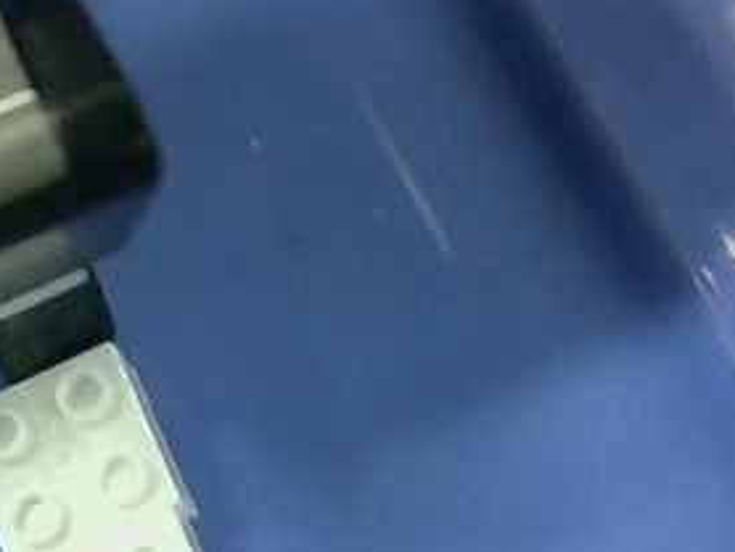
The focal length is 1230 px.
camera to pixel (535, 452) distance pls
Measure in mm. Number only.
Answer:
225
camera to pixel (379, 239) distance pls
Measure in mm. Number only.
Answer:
239
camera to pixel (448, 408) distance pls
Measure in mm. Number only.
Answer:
228
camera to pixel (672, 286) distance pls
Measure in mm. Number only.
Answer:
235
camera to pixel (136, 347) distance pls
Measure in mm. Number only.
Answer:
233
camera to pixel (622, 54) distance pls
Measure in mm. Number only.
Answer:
245
